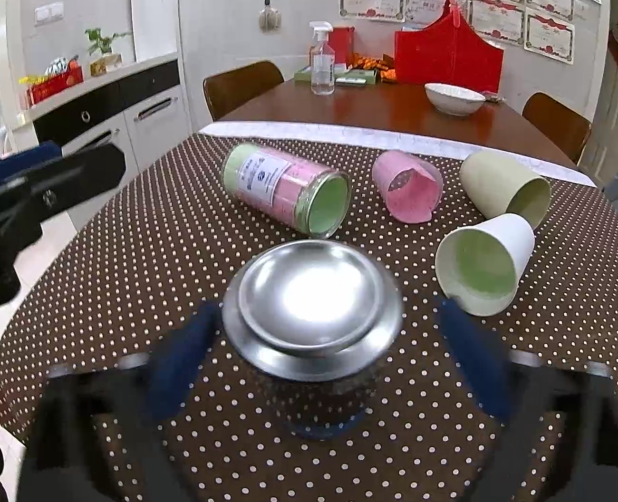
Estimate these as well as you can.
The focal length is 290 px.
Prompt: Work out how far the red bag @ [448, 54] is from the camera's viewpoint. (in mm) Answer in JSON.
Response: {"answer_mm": 770}

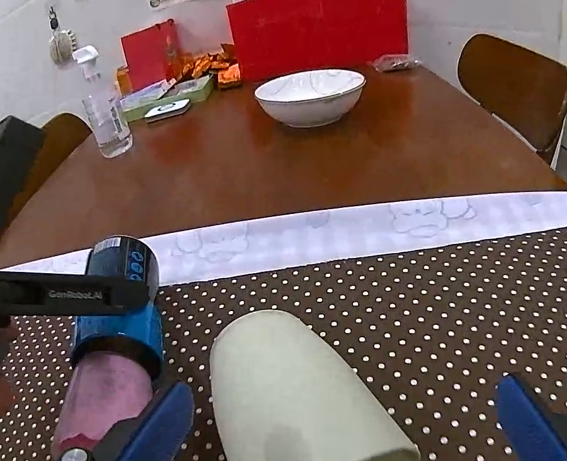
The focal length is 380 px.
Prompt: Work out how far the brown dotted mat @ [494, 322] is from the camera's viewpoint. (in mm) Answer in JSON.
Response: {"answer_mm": 223}

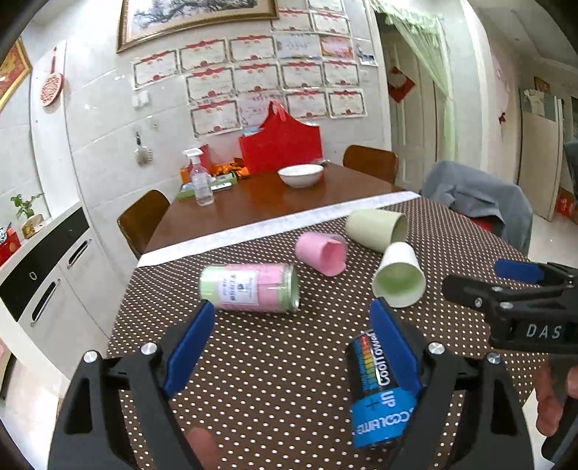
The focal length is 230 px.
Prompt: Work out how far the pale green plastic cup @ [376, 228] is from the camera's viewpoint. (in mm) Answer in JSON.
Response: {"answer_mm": 369}

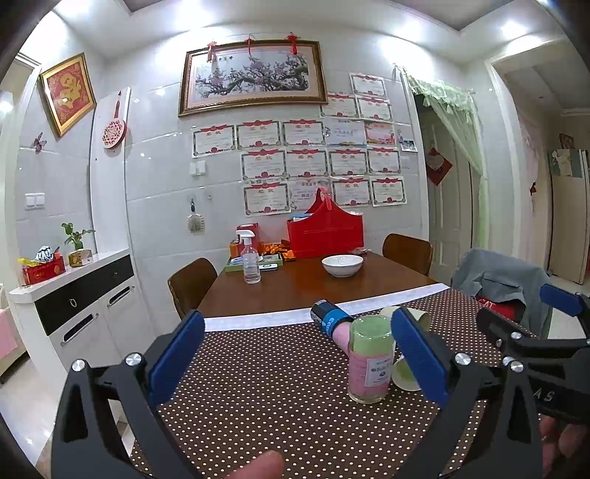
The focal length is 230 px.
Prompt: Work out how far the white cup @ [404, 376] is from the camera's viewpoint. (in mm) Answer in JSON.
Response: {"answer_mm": 310}

